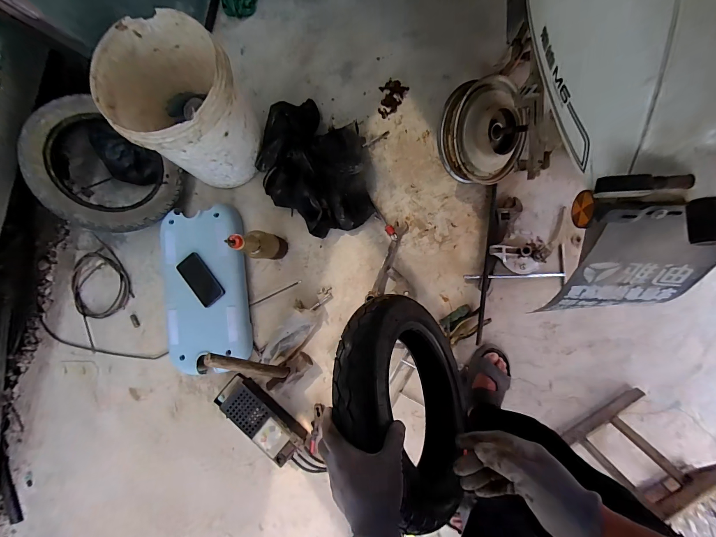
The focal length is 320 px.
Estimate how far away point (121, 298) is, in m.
1.034
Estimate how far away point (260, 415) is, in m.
0.910
